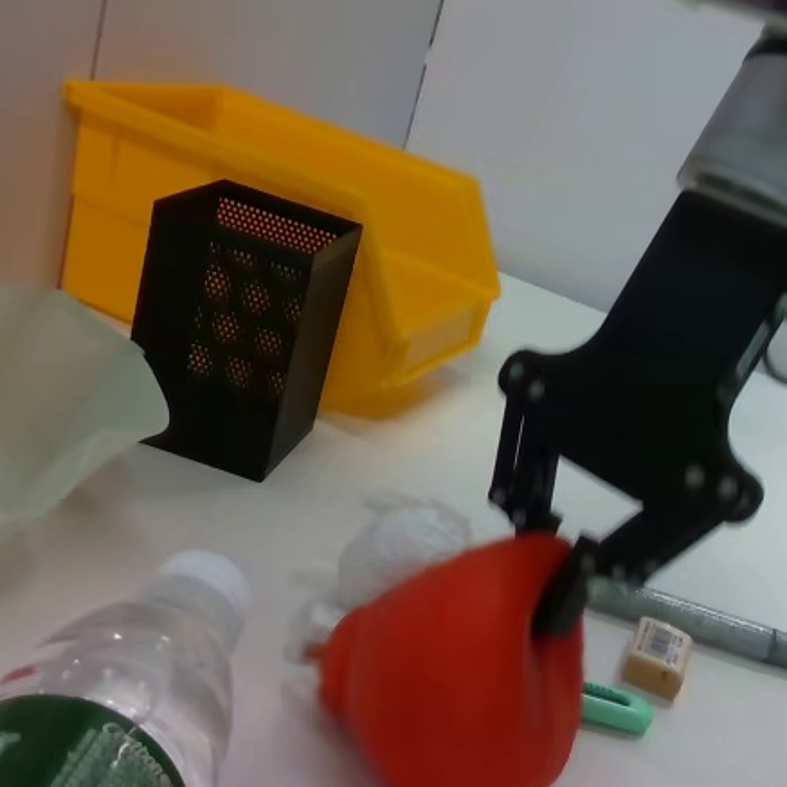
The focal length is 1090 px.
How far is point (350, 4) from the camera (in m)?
0.796
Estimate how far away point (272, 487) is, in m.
0.488
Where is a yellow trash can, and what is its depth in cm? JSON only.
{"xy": [153, 143], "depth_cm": 56.4}
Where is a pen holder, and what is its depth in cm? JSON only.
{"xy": [245, 281], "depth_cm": 45.9}
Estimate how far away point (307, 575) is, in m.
0.430
